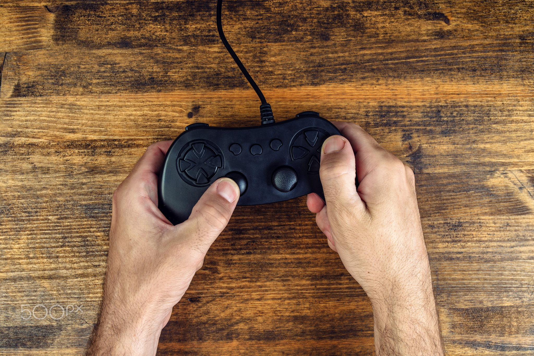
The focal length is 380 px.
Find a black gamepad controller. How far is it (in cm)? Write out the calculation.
Location: (244, 162)
Edge pixels: (158, 181), (339, 133)
Apparent size = √((339 − 158)² + (181 − 133)²) = 187 px
Physical size ≈ 14.3 cm
Depth = focal length × physical size ÷ apparent size = 380 × 14.3 ÷ 187 = 29.1 cm
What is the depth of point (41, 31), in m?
0.323
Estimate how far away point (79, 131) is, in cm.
32.1
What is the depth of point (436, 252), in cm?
32.4
